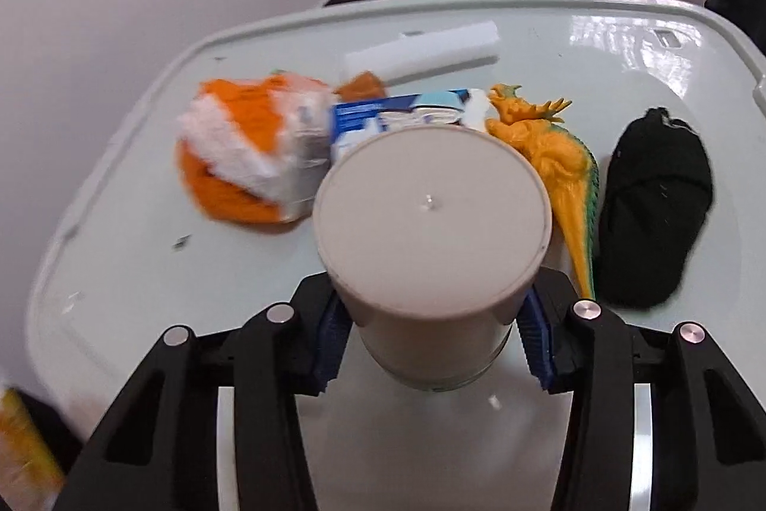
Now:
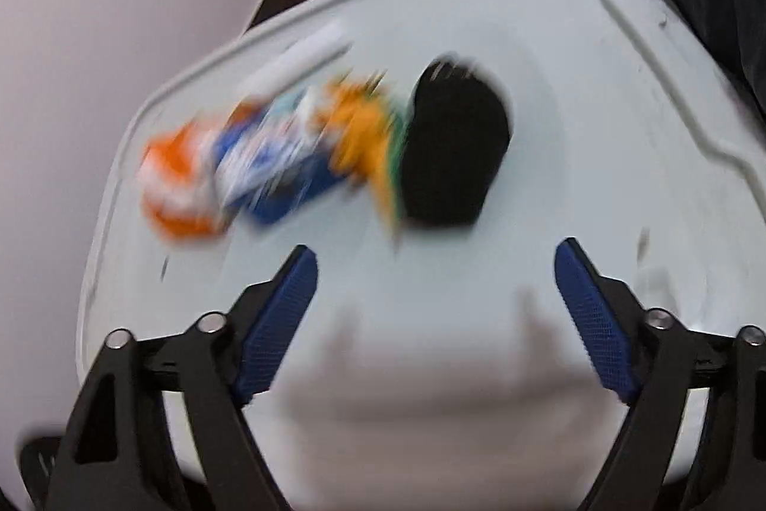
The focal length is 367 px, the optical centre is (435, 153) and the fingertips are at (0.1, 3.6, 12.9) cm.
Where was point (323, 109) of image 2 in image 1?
[491, 118]
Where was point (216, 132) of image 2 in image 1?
[315, 98]
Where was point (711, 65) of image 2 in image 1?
out of view
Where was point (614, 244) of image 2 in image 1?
out of view
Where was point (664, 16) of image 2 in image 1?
out of view
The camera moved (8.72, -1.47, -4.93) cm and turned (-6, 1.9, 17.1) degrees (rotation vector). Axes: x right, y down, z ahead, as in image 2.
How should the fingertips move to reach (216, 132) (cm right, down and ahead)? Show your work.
In image 1: (315, 98)
Lens distortion: too large to triangulate
Depth by eye ≈ 23.5 cm
Right of the camera ≈ -16.2 cm
Down from the camera ≈ -1.6 cm
Offset = (right, down, depth) - fingertips = (-16.2, -1.6, 23.5) - (0.1, 3.6, 12.9) = (-16.3, -5.2, 10.6) cm
Would closing now pinch that exact spot? no
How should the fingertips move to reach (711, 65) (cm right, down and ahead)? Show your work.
In image 1: out of view, so can't triangulate
Depth by eye ≈ 18.5 cm
Right of the camera ≈ 18.1 cm
Down from the camera ≈ -5.8 cm
Offset = (right, down, depth) - fingertips = (18.1, -5.8, 18.5) - (0.1, 3.6, 12.9) = (18.0, -9.4, 5.6) cm
Would closing now pinch that exact spot? no
